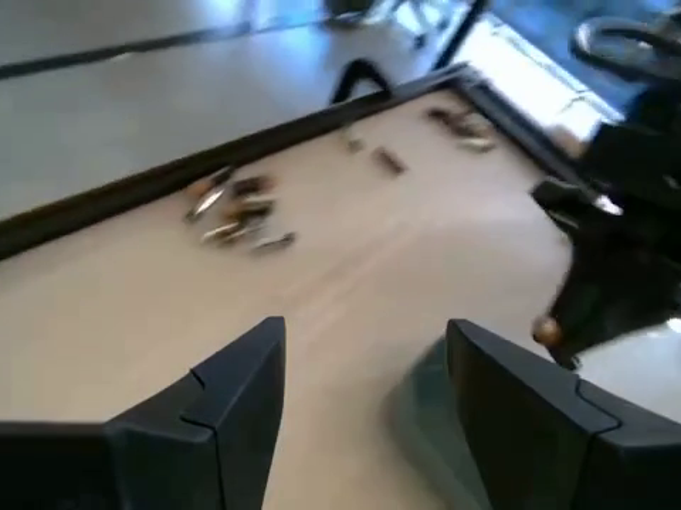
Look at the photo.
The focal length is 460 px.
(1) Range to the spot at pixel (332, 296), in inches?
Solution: Roughly 16.4 inches from the viewpoint.
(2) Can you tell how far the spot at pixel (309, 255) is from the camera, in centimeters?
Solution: 43.4 centimeters or so.
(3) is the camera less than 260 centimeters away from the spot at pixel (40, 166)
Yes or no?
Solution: Yes.
